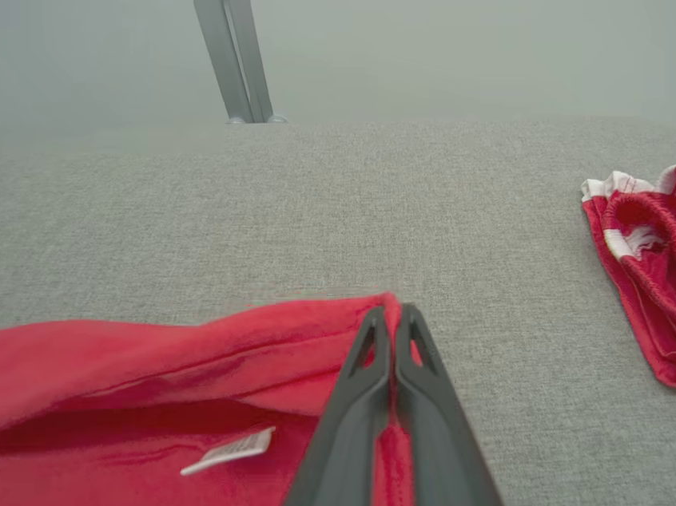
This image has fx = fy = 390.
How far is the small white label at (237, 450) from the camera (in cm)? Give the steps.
Actual size ≈ 3.8 cm
Edge pixels: (180, 472), (271, 438)
Size in the image = √((271 − 180)² + (472 − 438)²) = 97 px
Depth = focal length × actual size / size in the image = 390 × 3.8 / 97 = 15.3 cm
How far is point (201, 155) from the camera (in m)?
0.319
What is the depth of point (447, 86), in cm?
61.5
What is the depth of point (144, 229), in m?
0.251
